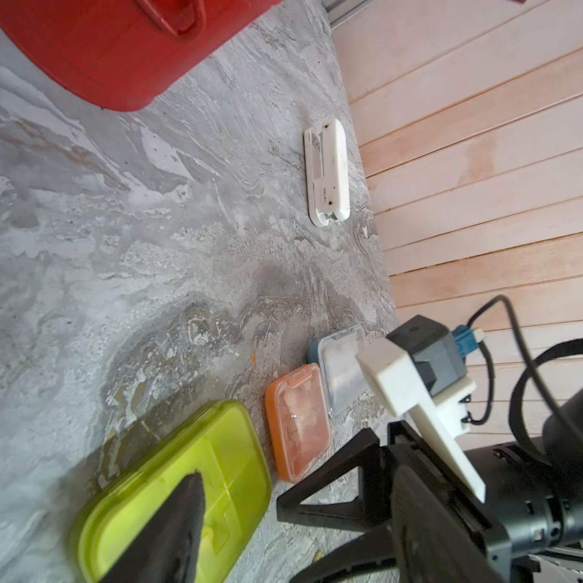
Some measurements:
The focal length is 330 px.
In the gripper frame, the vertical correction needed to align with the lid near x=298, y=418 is 9.7 cm down.
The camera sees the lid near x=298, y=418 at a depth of 24.3 cm.
